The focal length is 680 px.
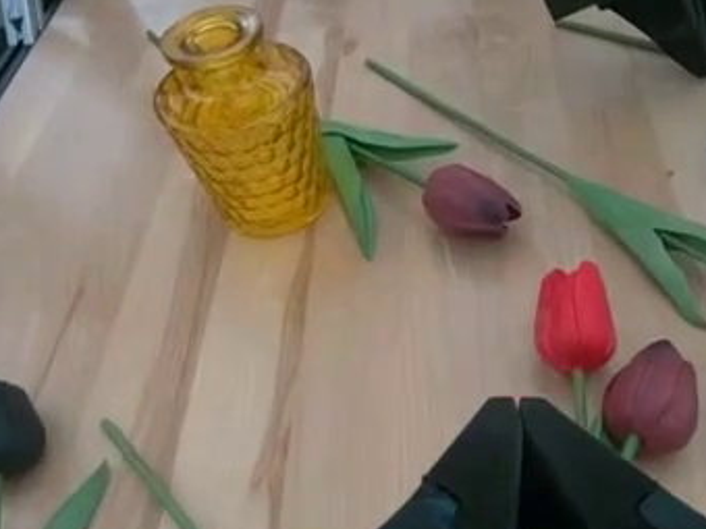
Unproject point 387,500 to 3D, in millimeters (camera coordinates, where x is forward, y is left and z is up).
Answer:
(252, -13, -90)

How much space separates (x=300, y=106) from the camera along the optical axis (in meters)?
0.320

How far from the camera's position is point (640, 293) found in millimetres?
290

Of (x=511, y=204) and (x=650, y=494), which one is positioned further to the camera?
(x=511, y=204)

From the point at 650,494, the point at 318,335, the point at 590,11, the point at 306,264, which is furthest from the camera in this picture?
the point at 590,11

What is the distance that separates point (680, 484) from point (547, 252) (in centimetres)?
12.6

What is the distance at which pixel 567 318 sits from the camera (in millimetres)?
257

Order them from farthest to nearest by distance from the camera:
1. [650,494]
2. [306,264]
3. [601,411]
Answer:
[306,264]
[601,411]
[650,494]

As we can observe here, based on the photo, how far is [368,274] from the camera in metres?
0.329

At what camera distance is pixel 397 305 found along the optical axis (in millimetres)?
313

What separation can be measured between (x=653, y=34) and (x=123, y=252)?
323mm

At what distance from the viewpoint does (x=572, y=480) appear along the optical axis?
0.071 metres

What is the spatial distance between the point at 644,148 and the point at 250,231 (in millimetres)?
215

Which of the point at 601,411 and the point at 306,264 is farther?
the point at 306,264

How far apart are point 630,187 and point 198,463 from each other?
0.245 metres

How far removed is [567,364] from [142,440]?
180mm

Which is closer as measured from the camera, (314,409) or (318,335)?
(314,409)

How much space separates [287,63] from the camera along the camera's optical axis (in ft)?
1.062

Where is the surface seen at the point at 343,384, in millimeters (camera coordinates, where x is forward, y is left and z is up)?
(290, 3, -52)

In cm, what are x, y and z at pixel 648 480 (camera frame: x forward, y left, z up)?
(7.0, -3.3, -2.4)

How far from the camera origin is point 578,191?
32.9 cm

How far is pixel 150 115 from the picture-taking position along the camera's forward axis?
0.451m

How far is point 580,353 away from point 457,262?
8.8cm
